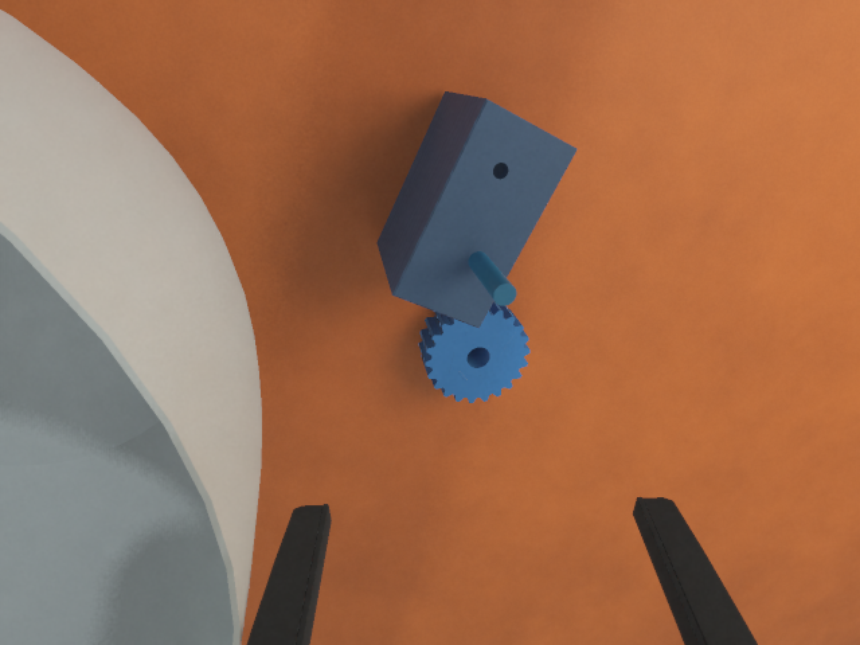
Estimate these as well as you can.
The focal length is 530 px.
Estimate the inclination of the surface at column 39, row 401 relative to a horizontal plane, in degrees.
0
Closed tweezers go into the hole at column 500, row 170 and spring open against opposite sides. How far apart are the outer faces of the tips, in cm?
0.5
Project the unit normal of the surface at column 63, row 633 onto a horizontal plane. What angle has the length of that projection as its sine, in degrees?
81
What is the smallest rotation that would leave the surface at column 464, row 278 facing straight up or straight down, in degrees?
0
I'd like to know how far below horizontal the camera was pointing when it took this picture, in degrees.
63
